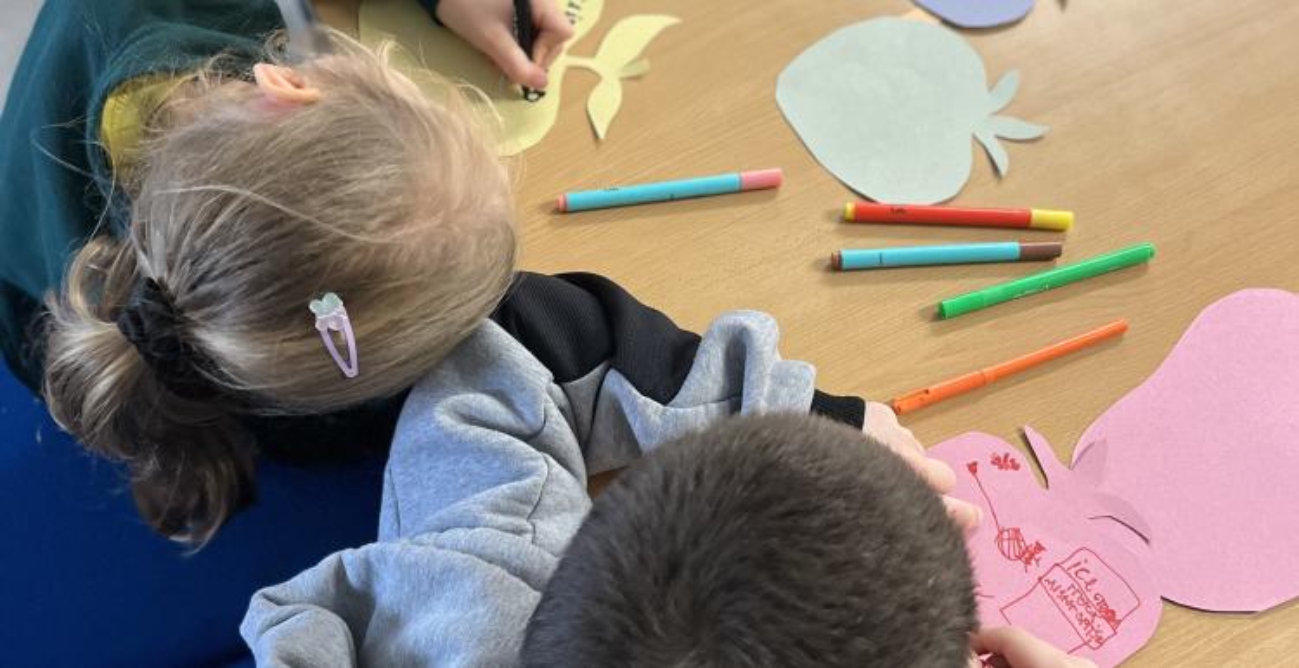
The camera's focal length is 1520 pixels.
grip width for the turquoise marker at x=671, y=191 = 1.1 cm
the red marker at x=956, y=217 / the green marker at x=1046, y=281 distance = 6.8 cm
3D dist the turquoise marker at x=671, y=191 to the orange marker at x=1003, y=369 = 22.9 cm
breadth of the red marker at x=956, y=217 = 1.1 cm
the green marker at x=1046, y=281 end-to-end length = 13.6 cm
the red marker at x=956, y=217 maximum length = 14.2 cm
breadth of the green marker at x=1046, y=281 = 1.1 cm
